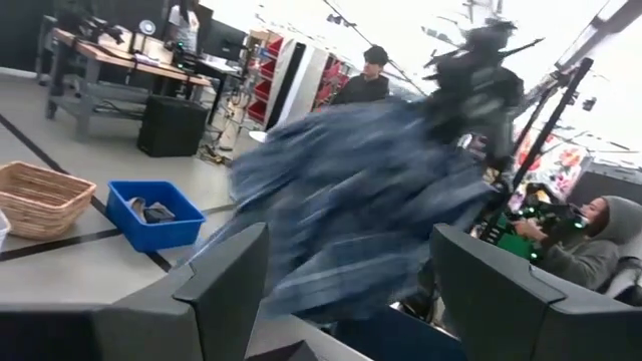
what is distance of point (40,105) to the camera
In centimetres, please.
334.3 cm.

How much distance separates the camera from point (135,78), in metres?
3.348 m.

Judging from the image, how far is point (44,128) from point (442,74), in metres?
3.692 m.

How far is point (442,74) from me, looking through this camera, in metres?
0.407 m.

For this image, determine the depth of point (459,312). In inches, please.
3.4 in.

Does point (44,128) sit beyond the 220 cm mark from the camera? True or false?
True.

